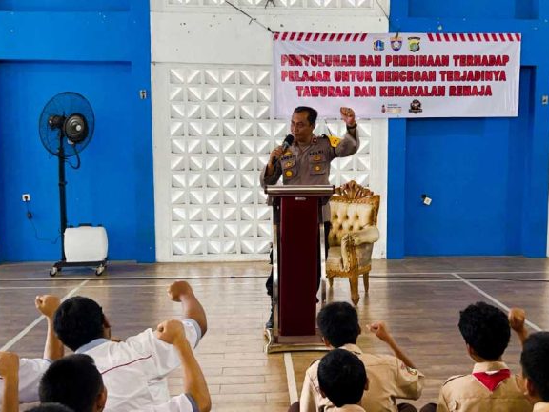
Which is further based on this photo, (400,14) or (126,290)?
(400,14)

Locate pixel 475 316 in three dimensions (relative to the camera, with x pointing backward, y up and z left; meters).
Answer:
(-2.00, -0.38, -0.69)

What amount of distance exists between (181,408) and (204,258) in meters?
5.54

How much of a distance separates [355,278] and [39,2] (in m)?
4.96

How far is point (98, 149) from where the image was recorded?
7.26m

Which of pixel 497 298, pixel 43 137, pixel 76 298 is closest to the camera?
pixel 76 298

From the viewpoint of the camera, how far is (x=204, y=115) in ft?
23.4

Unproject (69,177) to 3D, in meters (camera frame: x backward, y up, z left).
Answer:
(-7.24, 0.34, 2.44)

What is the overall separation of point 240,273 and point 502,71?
4.00 metres

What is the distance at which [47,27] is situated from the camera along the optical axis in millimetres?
6940

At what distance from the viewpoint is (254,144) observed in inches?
283

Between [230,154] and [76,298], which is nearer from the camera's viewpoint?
[76,298]

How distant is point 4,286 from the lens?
6028 mm

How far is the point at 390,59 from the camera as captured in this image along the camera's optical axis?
7082 millimetres

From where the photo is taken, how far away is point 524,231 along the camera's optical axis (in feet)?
24.1

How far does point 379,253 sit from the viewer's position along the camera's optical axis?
7299 millimetres

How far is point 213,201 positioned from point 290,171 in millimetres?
2942

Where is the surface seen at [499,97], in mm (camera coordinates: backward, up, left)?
(-7187, 1337, -2782)

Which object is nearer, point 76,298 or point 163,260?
point 76,298

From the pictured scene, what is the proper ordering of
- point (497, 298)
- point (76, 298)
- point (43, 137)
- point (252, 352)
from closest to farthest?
point (76, 298), point (252, 352), point (497, 298), point (43, 137)

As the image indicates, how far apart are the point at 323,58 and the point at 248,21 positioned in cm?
98

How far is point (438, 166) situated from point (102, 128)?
415cm

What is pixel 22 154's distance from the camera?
725 cm
